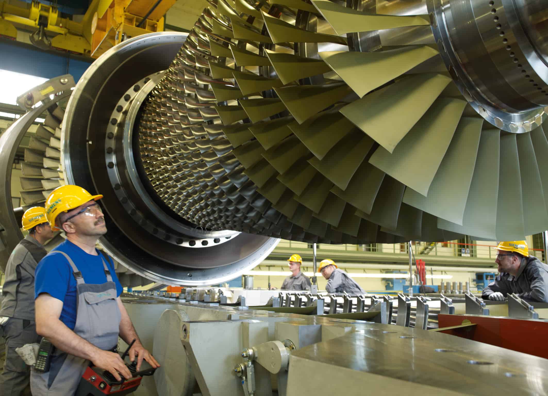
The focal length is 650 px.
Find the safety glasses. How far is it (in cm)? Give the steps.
Position in the image: (88, 211)
Opposite edges: (64, 220), (100, 208)
Apparent span = sqrt((100 - 64)^2 + (220 - 208)^2) = 38 px
True span ≈ 17.9 cm
Depth = focal length * true span / apparent span = 650 * 17.9 / 38 = 306.2 cm
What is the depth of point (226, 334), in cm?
242.7
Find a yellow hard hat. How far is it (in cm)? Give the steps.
Position in the image: (66, 201)
Opposite edges: (45, 212), (102, 195)
Apparent span = sqrt((102 - 45)^2 + (212 - 195)^2) = 59 px
True span ≈ 27.9 cm
Depth = focal length * true span / apparent span = 650 * 27.9 / 59 = 307.4 cm
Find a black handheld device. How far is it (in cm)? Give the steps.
Position in the image: (44, 356)
Opposite edges: (41, 371), (47, 340)
Apparent span = sqrt((47 - 41)^2 + (371 - 340)^2) = 32 px
True span ≈ 13.8 cm
Depth = focal length * true span / apparent span = 650 * 13.8 / 32 = 280.3 cm
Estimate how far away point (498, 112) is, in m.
2.226
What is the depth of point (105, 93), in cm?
398.8
